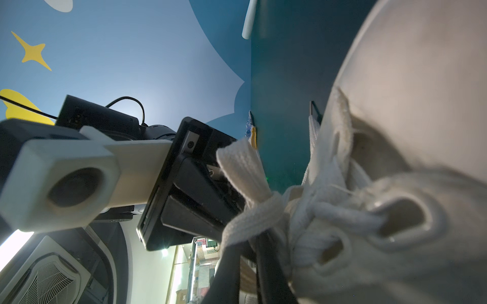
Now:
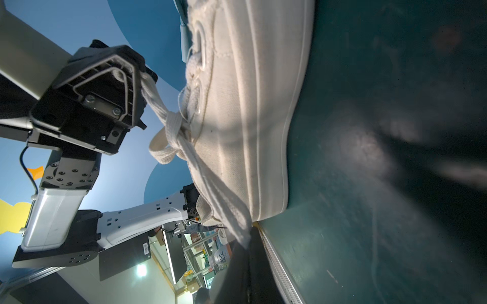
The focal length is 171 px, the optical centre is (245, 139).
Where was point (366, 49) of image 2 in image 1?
moved
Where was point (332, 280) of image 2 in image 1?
out of view
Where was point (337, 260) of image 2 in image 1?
out of view
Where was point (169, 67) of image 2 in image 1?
[224, 36]
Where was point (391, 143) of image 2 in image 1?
moved
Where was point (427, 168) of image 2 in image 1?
moved
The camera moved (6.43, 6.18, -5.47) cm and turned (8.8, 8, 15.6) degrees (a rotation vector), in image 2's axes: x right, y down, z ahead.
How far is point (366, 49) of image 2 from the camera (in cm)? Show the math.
Same point in image 1: it moved, so can't triangulate
Depth by eye ≈ 6.6 cm
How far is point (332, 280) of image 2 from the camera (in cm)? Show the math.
Same point in image 1: out of view, so can't triangulate
Depth by eye ≈ 14.2 cm
